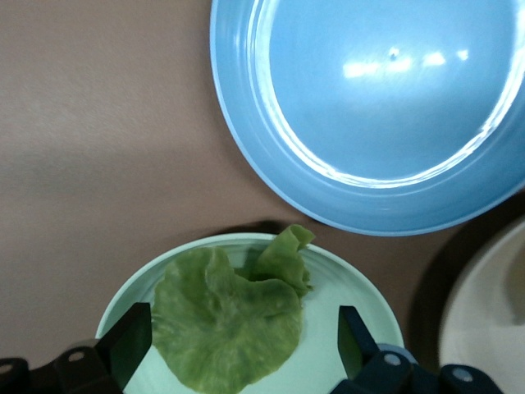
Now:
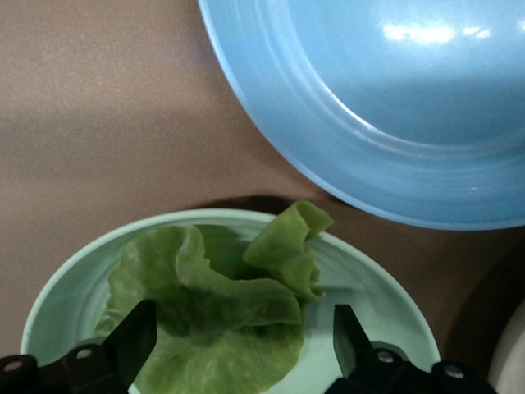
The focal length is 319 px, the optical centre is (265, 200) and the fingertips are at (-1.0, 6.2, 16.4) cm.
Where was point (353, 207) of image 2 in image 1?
[328, 225]
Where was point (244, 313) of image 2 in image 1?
[258, 306]
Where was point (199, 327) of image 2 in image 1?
[224, 322]
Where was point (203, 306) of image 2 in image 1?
[226, 305]
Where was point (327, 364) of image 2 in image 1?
[322, 345]
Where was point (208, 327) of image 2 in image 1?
[230, 321]
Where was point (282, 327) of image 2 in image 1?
[286, 315]
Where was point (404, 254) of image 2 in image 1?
[370, 257]
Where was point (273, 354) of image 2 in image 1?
[280, 338]
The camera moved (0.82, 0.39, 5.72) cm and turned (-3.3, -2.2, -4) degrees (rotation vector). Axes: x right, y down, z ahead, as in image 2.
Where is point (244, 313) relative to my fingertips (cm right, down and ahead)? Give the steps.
Match in image 1: (258, 306)
Lens distortion: small
With the camera's turn undone = (258, 306) rotated by (3.3, 2.2, 4) degrees = (264, 286)
Shift in y = 286 − 313 = -27 px
Pixels from centre = 286 − 200 = 86 px
Depth = (focal length × move down − pixels from centre × move ahead) ÷ shift = (319 × 0.39 − 86 × 5.72) ÷ (-27) = (124.41 − 491.92) ÷ (-27) = -367.51 ÷ (-27) = 13.6 cm
Right of the camera = (x − centre x) × depth ÷ focal length = (244 − 265) × 13.6 ÷ 319 = -0.9 cm
Down from the camera = (y − centre y) × depth ÷ focal length = (313 − 200) × 13.6 ÷ 319 = 4.8 cm
Offset = (right, down, depth) − fingertips = (-0.9, 4.8, 13.6) − (-1.0, 6.2, 16.4) = (0.1, -1.4, -2.8) cm
Between the fingers? maybe
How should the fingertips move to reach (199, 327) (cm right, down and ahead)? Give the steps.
Match in image 1: (224, 322)
Lens distortion: small
With the camera's turn undone = (224, 322) rotated by (3.3, 2.2, 4) degrees = (230, 298)
Shift in x = 230 − 199 = 31 px
Pixels from centre = 230 − 265 = -35 px
Depth = (focal length × move right − pixels from centre × move ahead) ÷ shift = (319 × 0.82 − (-35) × 5.72) ÷ 31 = (261.58 − (-200.2)) ÷ 31 = 461.78 ÷ 31 = 14.9 cm
Right of the camera = (x − centre x) × depth ÷ focal length = (199 − 265) × 14.9 ÷ 319 = -3.1 cm
Down from the camera = (y − centre y) × depth ÷ focal length = (327 − 200) × 14.9 ÷ 319 = 5.9 cm
Offset = (right, down, depth) − fingertips = (-3.1, 5.9, 14.9) − (-1.0, 6.2, 16.4) = (-2.1, -0.3, -1.5) cm
Between the fingers? maybe
